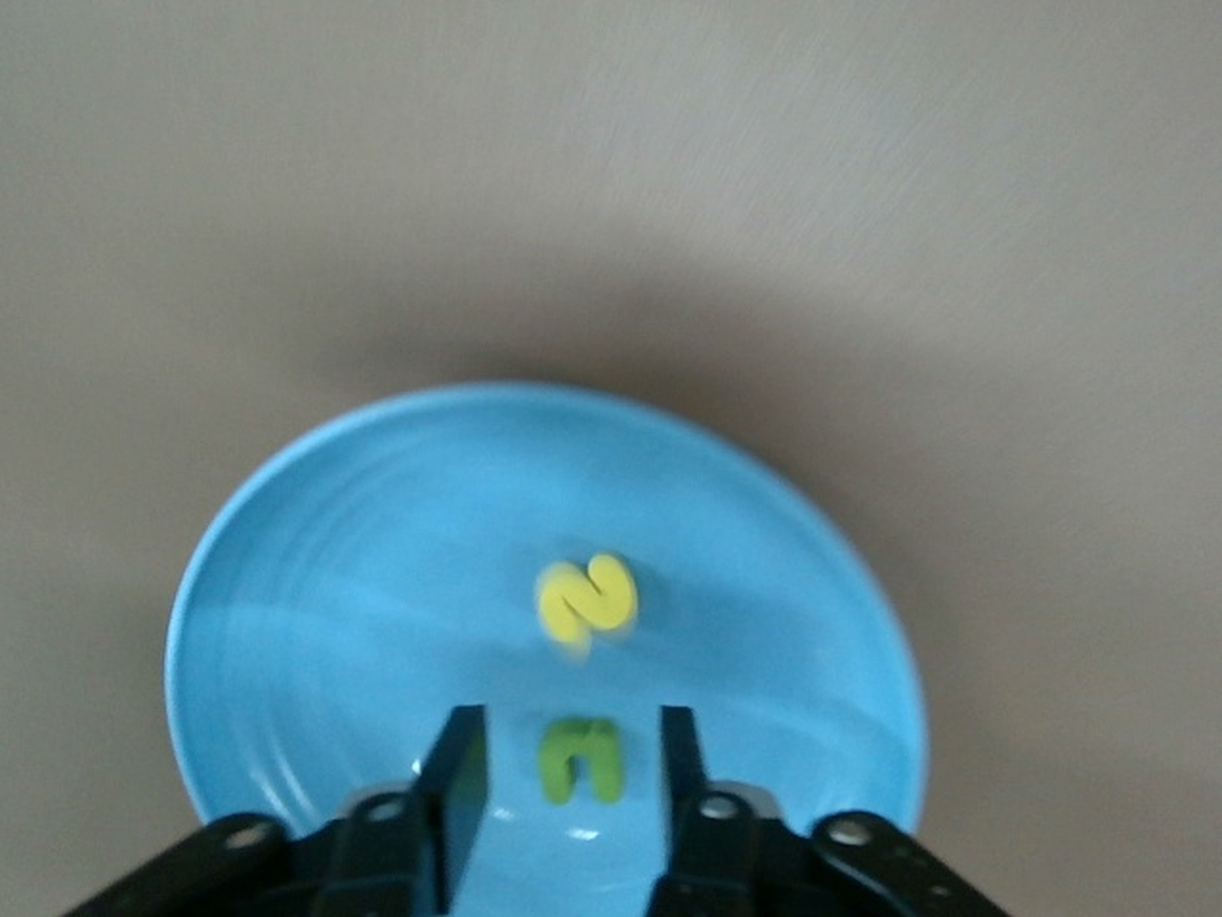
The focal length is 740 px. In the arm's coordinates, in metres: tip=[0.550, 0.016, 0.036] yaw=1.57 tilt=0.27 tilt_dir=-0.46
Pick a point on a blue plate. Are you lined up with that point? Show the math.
Blue plate: at (354, 602)
Where the gripper would land: (595, 651)
Offset right in the picture ~ -0.066 m
Offset up in the picture ~ 0.013 m
Picture right, in the arm's axes = (cos(yaw), sin(yaw)) = (cos(1.57), sin(1.57)) = (0.001, 1.000)
Picture up, in the arm's axes = (-sin(yaw), cos(yaw)) = (-1.000, 0.001)
Move = offset right * picture right + offset up * picture up = -0.066 * (0.001, 1.000) + 0.013 * (-1.000, 0.001) = (-0.013, -0.066) m
New position = tip + move = (0.550, 0.016) + (-0.013, -0.066) = (0.537, -0.050) m
Length of the move = sqrt((-0.013)**2 + (-0.066)**2) = 0.067 m
Lined up (within 0.02 m)? 0.067 >= 0.02, so no
